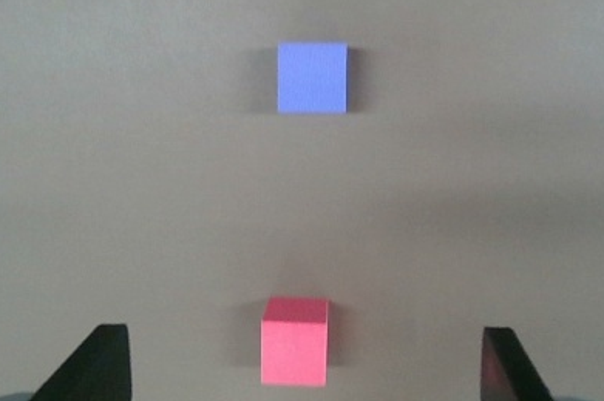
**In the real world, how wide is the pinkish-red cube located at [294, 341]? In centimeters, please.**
6.3 centimeters

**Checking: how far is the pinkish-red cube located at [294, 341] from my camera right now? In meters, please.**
0.558 meters

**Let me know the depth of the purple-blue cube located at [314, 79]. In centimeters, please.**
52.6 centimeters

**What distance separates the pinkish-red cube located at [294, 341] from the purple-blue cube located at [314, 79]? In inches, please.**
9.6 inches

